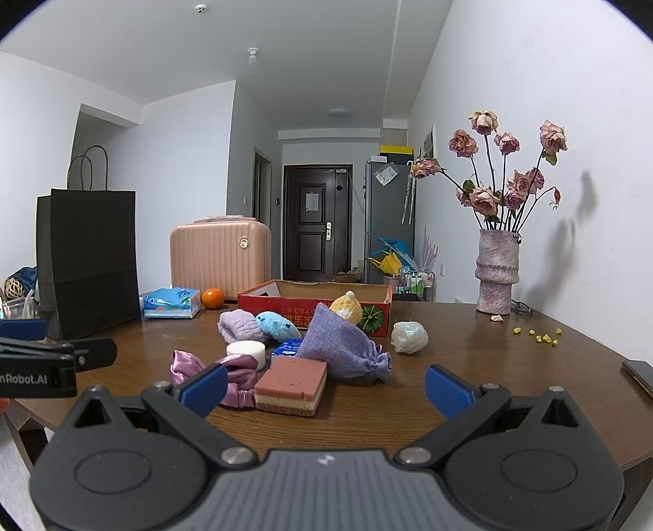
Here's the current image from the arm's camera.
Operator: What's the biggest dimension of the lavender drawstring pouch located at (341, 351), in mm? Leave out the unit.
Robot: 130
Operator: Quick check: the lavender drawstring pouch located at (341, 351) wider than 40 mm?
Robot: Yes.
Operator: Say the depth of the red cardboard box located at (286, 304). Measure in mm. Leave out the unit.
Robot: 629
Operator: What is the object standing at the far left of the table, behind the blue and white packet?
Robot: A black paper shopping bag
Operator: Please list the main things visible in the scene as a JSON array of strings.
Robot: ["table", "black shopping bag", "pink suitcase", "blue and white packet", "orange fruit", "red cardboard box", "lavender drawstring pouch", "pink layered sponge", "purple satin scrunchie", "white round object", "crumpled clear plastic bag", "vase of pink flowers", "small yellow pieces", "dark door", "refrigerator", "robot gripper"]
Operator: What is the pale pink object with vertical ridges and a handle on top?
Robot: It is a hard-shell suitcase.
